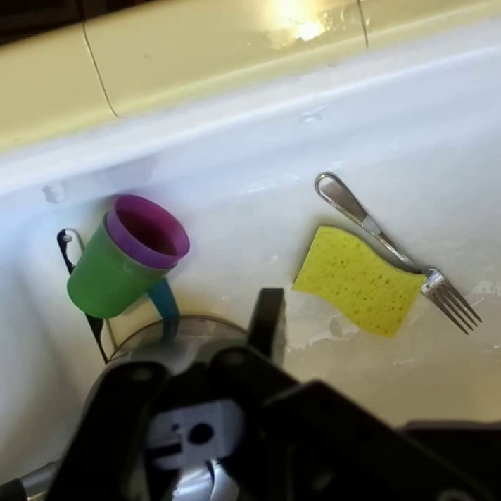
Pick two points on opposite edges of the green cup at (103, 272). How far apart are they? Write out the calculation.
Actual size ≈ 6.1 cm
Endpoints: (81, 256), (137, 299)
Size in the image = √((137 - 81)² + (299 - 256)²) = 71 px
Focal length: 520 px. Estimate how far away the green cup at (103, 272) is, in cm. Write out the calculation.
Distance from the camera = focal length × actual size / size in the image = 520 × 6.1 / 71 = 44.7 cm
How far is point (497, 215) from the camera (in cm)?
50.2
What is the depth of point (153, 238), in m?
0.488
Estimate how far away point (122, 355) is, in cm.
47.5
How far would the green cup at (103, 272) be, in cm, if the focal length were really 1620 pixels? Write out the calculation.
Distance from the camera = focal length × actual size / size in the image = 1620 × 6.1 / 71 = 139.2 cm
